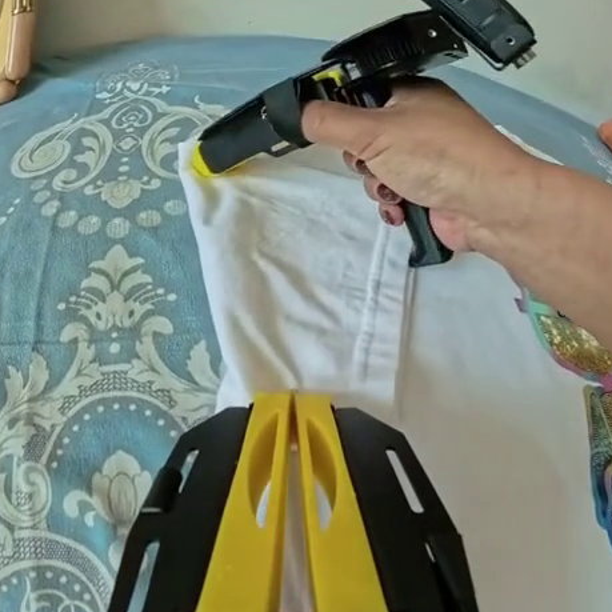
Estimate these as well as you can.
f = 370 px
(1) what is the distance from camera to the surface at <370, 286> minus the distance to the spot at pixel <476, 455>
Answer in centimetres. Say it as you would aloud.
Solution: Seven centimetres.
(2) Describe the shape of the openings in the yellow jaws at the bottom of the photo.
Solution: They are elongated and rounded, like narrow ovals.
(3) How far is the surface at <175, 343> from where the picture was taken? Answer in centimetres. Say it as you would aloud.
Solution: Twenty-three centimetres.
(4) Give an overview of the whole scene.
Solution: White fabric lies partly folded on a blue surface covered with a pale ornate floral pattern. A hand holds a black tool with a yellow tip against a corner of the fabric, while yellow and black gripper jaws reach in from the bottom. Part of a colorful, glittery design shows at the right edge.
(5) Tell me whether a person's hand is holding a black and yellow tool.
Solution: Yes, a hand is gripping a black and yellow tool.
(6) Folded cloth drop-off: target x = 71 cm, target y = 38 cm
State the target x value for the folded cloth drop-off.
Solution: 71 cm
